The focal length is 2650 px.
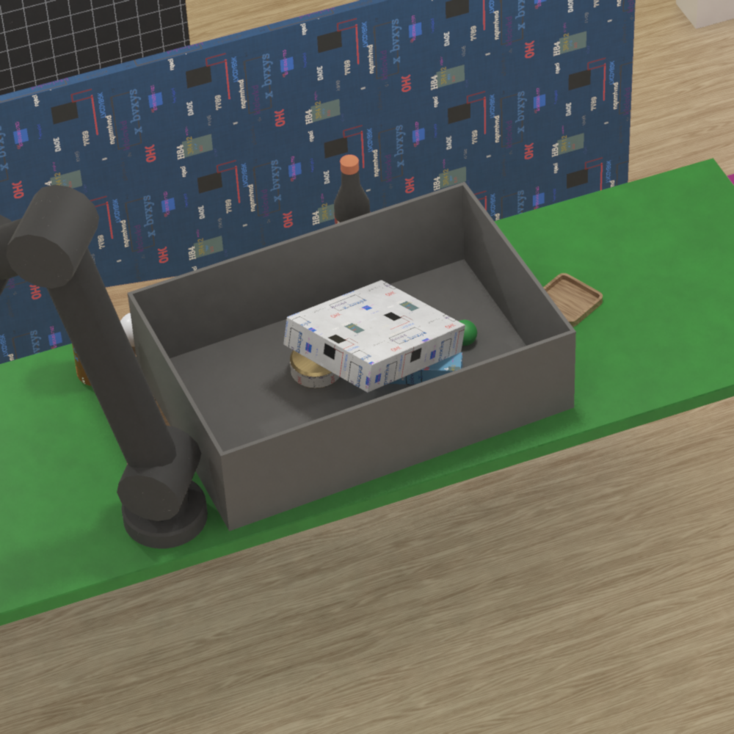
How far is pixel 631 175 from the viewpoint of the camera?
603.6 cm

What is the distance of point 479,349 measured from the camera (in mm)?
4363

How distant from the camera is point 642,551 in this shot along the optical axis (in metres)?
5.24

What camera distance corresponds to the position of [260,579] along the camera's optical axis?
522.3 centimetres

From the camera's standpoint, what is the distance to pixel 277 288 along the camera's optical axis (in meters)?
4.37

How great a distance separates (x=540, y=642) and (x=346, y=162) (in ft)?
3.89

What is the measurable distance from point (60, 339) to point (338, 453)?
970 millimetres

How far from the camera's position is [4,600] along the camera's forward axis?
13.203 ft

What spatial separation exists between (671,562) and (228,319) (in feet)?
4.15

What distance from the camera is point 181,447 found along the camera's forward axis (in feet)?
13.25

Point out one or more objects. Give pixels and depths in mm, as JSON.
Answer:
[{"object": "box", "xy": [373, 335], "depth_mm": 4211}]

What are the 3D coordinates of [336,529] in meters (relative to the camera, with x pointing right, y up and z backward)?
(-0.061, -0.326, -5.308)

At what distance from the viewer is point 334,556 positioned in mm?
5258

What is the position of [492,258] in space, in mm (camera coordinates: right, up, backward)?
(208, 179, -4380)

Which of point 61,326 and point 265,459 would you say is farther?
point 61,326

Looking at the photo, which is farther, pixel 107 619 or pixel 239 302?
pixel 107 619

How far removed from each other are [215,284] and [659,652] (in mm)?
1290
